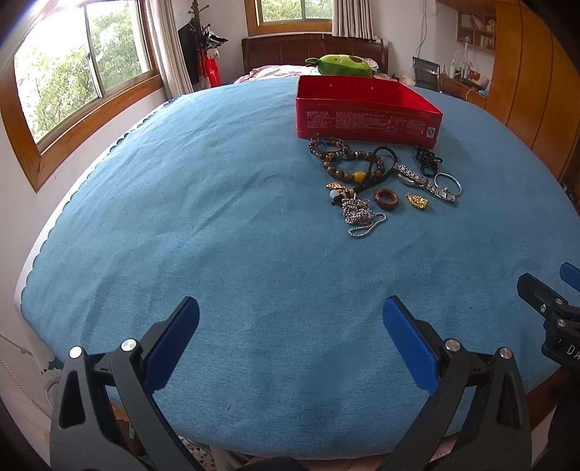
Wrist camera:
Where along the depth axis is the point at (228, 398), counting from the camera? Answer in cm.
Somewhere near 12.5 cm.
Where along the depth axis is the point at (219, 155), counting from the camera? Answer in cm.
Somewhere near 31.6 cm.
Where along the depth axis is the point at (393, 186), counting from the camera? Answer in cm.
Somewhere near 25.2 cm.
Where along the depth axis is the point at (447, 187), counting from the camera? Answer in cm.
Somewhere near 24.9 cm.
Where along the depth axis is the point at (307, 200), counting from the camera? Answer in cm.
Somewhere near 24.2 cm.
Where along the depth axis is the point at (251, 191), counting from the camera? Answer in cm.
Somewhere near 25.7 cm.
